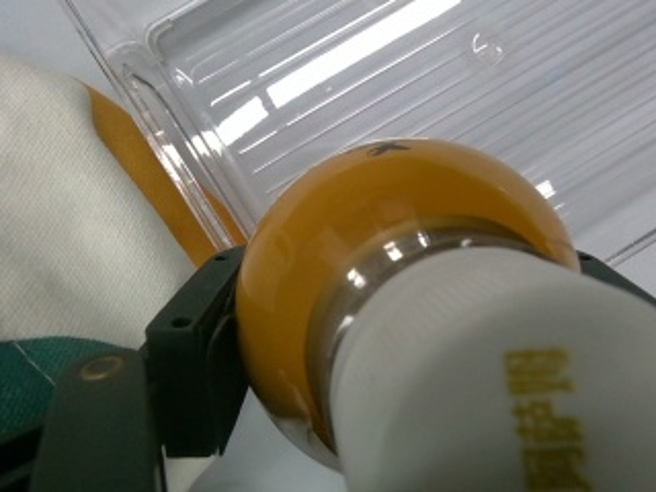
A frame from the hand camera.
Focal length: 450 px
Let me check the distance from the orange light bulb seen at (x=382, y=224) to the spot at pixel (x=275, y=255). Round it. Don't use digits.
Two centimetres.
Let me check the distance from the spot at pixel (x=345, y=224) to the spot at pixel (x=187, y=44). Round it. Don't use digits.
Fourteen centimetres.
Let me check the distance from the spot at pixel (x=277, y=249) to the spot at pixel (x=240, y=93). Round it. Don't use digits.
Thirteen centimetres.
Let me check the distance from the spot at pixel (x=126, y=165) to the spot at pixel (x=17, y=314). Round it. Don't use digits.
Five centimetres.
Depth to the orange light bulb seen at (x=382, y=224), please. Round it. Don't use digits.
Eight centimetres.
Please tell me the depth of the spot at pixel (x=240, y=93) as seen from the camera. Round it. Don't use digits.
Nineteen centimetres.
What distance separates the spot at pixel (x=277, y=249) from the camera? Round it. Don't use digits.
Nine centimetres.
